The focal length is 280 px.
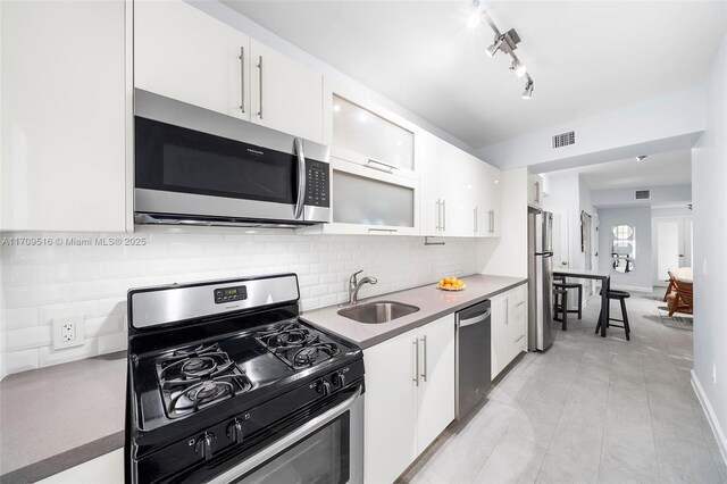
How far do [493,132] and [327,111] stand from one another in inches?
100

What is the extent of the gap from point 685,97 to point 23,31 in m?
4.13

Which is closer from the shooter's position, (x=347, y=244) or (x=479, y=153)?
(x=347, y=244)

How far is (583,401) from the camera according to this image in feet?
7.75

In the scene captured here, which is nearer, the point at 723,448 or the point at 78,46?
the point at 78,46

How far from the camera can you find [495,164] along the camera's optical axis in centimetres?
365

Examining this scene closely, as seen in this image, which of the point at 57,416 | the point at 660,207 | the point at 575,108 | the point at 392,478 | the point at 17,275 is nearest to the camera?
the point at 57,416

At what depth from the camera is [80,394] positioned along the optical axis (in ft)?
2.88

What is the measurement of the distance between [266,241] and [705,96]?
11.9 feet

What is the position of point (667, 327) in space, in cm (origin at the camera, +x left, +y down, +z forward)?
(-477, 135, 432)

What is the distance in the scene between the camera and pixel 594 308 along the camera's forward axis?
5.58m

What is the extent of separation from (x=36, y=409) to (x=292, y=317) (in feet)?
3.20

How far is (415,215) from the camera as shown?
2.14m

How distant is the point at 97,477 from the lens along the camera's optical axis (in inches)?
27.2

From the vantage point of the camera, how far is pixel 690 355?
3277mm

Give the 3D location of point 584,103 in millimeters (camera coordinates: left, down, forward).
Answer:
(-2098, -1310, 2617)

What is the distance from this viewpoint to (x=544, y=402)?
2.33 metres

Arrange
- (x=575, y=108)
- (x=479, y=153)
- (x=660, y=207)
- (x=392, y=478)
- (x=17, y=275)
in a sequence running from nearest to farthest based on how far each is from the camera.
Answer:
(x=17, y=275), (x=392, y=478), (x=575, y=108), (x=479, y=153), (x=660, y=207)

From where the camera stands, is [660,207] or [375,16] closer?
[375,16]

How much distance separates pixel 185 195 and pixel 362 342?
38.0 inches

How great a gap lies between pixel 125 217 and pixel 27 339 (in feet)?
1.98

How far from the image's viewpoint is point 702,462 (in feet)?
5.61

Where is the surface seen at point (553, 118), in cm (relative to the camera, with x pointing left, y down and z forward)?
(-202, -131, 293)
